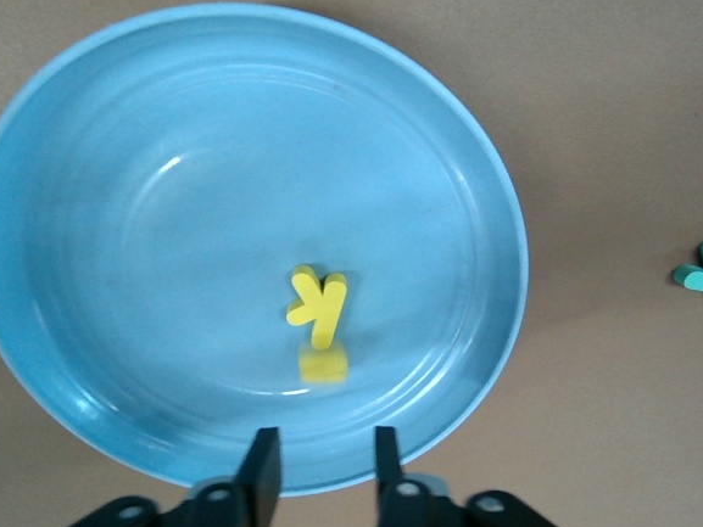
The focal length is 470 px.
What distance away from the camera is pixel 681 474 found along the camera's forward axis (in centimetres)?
26.1

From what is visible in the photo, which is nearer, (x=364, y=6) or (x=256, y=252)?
(x=364, y=6)

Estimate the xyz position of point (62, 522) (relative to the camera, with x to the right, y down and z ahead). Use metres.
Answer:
(-0.153, 0.138, 0.247)

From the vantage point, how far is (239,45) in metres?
0.146

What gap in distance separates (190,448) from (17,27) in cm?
17.4

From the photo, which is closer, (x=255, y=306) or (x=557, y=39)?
(x=557, y=39)

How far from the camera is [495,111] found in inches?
6.85

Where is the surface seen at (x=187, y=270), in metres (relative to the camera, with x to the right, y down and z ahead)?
(-0.064, 0.003, 0.184)

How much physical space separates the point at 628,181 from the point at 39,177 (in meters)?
0.217

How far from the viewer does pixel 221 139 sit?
0.164 meters

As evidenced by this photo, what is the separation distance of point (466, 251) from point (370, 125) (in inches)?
2.38

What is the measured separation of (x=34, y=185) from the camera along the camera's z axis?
0.158 metres

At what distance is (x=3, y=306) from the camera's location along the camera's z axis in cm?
16.9

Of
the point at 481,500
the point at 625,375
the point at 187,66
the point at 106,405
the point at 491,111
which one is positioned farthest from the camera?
the point at 625,375

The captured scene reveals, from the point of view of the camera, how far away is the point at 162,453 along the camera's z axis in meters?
0.208

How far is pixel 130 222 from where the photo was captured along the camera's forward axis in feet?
0.572

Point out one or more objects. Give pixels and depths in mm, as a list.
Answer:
- blue plate [148,222]: 175 mm

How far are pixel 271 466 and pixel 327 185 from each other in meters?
0.098
